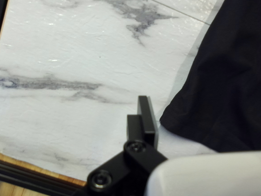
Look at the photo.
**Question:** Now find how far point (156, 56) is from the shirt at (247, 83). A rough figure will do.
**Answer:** About 126 millimeters apart.

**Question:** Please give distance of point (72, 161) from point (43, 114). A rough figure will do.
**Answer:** About 83 millimeters apart.

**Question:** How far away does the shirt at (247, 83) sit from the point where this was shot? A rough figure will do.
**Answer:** That's 320 millimeters.

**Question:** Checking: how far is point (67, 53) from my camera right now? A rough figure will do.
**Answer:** 297 millimeters or so.

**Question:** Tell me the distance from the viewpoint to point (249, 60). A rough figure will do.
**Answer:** Depth: 317 millimeters.

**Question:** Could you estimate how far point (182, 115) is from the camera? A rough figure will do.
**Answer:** It's about 333 millimeters away.

